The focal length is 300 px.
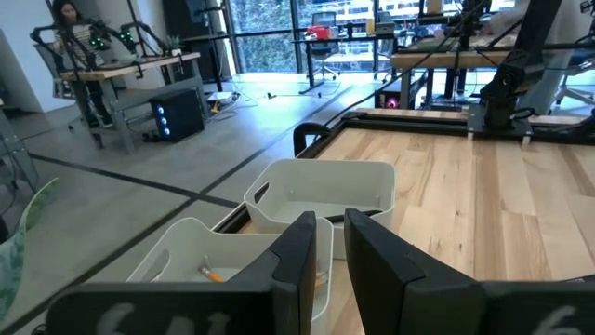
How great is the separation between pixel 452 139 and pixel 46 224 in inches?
103.40

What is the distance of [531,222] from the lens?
42.5cm

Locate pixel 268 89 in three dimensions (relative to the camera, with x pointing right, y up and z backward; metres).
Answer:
(-0.567, 1.412, -5.284)

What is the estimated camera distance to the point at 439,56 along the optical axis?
6.283 feet

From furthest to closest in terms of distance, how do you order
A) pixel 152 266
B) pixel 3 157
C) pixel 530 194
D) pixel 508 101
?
pixel 3 157, pixel 508 101, pixel 530 194, pixel 152 266

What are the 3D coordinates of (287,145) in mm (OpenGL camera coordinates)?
(-130, 251, -3073)

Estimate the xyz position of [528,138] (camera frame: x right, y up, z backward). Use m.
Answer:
(0.496, 0.070, -0.648)

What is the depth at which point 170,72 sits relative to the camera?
138.90 inches

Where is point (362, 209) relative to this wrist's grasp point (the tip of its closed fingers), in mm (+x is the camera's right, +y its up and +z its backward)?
(89, -44, -376)

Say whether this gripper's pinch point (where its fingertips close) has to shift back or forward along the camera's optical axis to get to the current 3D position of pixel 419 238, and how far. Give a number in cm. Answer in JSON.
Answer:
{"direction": "forward", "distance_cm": 31.0}

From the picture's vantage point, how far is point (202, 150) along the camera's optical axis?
3.164 m

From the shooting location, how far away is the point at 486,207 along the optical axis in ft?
1.535

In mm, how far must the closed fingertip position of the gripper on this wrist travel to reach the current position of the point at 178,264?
310

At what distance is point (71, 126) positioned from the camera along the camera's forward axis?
14.259 feet

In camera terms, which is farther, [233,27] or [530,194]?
[233,27]

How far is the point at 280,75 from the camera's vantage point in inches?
217.62

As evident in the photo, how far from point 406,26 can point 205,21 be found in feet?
9.431

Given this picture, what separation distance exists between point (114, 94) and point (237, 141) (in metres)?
1.339

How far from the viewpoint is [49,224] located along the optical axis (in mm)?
2114

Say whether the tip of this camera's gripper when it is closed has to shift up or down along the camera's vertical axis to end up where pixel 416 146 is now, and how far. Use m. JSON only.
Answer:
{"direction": "up", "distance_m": 0.075}

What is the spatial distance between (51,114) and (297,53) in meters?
4.115

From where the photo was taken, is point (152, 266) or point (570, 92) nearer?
point (152, 266)

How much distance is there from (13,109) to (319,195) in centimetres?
640.3

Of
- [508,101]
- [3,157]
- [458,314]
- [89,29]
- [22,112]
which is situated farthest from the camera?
[22,112]

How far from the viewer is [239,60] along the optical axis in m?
5.602

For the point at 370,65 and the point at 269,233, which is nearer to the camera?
the point at 269,233

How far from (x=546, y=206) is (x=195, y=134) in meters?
3.638
